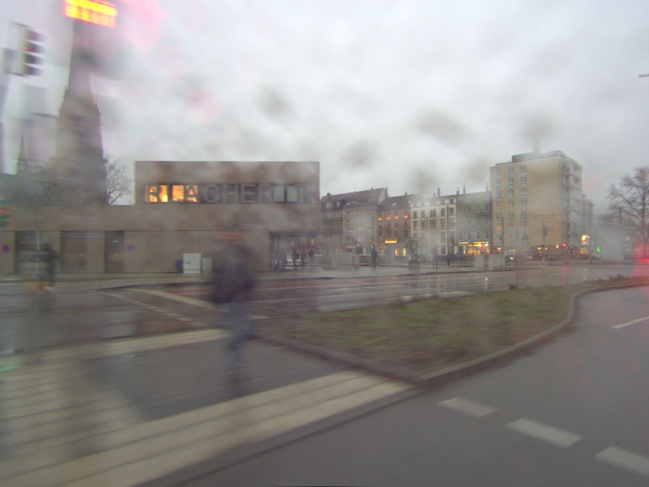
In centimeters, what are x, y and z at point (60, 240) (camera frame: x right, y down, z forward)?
(-1831, -21, 2755)

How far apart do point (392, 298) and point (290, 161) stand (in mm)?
19794

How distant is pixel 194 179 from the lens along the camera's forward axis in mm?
27866

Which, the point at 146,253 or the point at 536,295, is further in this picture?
the point at 146,253

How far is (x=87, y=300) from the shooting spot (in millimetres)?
2876

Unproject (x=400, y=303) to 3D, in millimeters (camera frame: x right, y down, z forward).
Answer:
(1903, 1459, 10036)

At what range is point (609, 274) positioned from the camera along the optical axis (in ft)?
68.7

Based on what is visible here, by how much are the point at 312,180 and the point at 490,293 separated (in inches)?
686

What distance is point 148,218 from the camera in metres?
27.7

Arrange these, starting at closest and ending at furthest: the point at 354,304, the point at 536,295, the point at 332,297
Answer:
1. the point at 332,297
2. the point at 354,304
3. the point at 536,295

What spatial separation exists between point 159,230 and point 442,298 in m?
22.3

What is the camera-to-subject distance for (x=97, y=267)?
2.93 metres

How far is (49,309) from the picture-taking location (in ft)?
44.9

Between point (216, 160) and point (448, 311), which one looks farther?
point (216, 160)

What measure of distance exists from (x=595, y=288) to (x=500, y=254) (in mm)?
21532

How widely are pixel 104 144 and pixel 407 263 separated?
115ft

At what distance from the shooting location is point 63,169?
538cm

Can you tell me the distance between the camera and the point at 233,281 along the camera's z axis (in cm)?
459

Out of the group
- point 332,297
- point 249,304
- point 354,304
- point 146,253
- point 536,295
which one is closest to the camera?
point 249,304

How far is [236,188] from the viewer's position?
92.0ft

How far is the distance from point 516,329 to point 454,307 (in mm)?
2650

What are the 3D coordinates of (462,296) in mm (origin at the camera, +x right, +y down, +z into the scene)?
(4242, 1580, 12344)

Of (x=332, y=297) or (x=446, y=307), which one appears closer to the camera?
(x=332, y=297)
